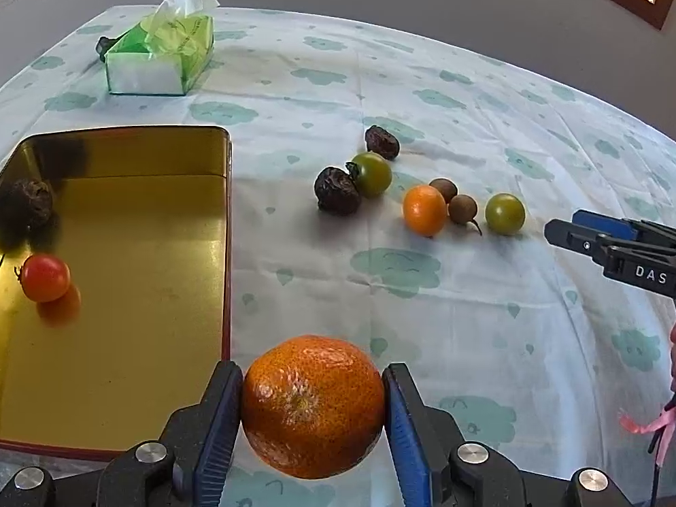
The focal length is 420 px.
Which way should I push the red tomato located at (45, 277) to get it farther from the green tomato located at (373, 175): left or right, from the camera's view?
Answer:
Left.
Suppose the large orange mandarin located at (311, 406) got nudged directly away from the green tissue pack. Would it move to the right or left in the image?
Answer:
Right.
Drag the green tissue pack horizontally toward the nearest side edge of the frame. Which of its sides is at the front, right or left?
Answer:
Left.
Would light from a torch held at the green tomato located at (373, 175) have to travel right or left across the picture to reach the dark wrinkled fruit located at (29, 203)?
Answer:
Left.
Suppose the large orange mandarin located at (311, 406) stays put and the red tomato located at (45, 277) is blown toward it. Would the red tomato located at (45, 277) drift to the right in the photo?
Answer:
Yes.
